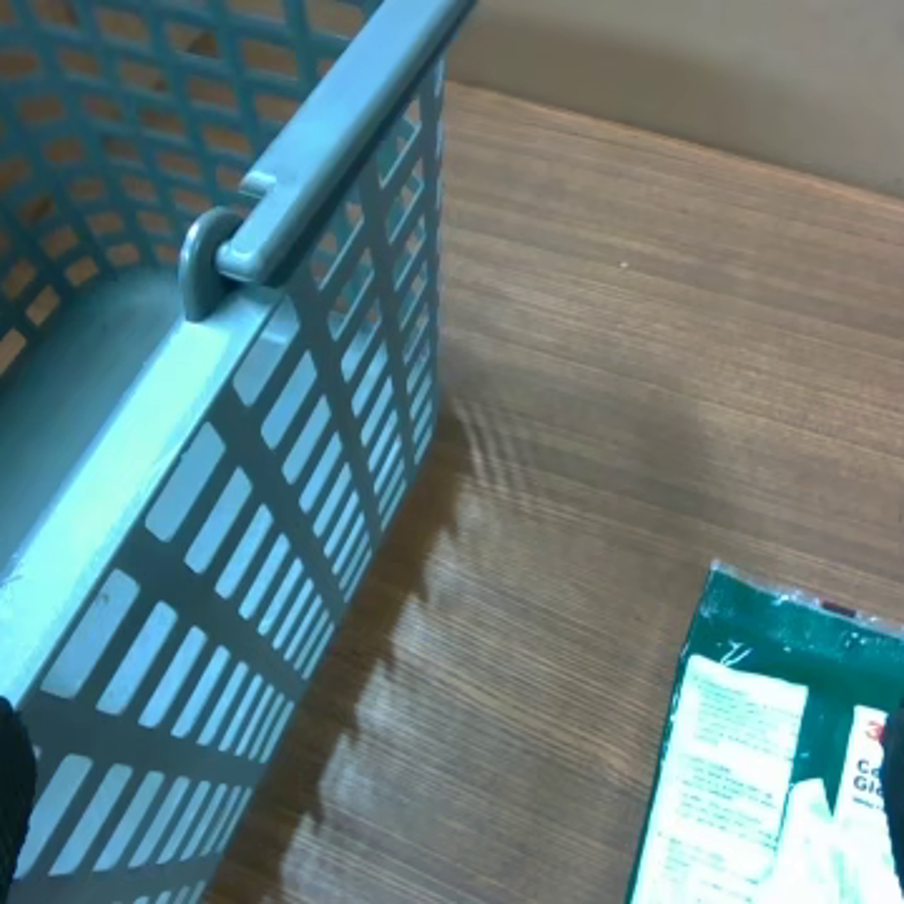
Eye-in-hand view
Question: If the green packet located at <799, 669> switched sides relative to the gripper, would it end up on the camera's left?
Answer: Yes

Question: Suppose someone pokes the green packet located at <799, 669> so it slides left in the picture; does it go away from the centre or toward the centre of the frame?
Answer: Toward the centre

